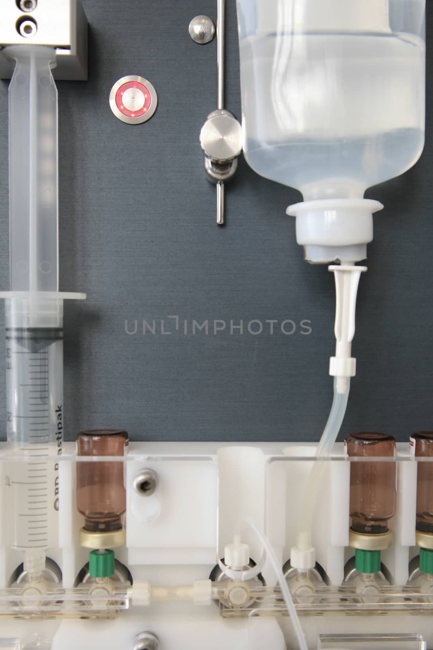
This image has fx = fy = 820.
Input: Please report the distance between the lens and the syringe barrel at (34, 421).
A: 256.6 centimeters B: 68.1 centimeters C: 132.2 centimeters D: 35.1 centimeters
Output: D: 35.1 centimeters
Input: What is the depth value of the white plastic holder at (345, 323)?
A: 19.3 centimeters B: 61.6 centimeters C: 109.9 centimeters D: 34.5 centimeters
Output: D: 34.5 centimeters
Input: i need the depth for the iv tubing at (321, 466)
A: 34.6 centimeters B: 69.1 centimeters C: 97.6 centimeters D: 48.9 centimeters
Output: A: 34.6 centimeters
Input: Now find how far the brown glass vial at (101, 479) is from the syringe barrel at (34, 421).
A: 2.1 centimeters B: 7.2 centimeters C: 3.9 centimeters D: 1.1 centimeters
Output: C: 3.9 centimeters
